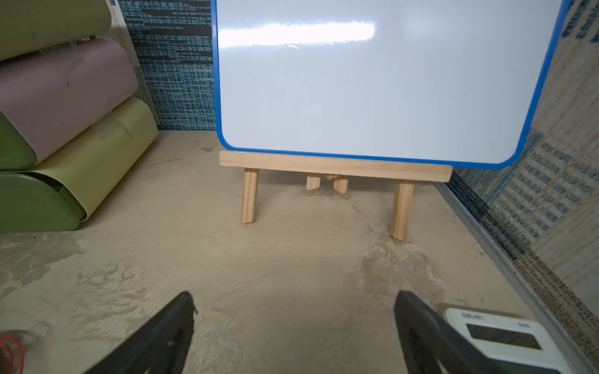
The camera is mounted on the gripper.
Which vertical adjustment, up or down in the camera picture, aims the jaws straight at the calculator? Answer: down
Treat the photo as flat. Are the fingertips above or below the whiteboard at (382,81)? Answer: below
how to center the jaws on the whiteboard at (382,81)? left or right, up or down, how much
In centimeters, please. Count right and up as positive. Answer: +7.8, +8.2
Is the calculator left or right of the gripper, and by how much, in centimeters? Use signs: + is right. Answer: +16.5
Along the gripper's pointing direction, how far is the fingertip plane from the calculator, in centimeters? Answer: 4.0
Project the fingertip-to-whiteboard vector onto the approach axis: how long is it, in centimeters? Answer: 15.3
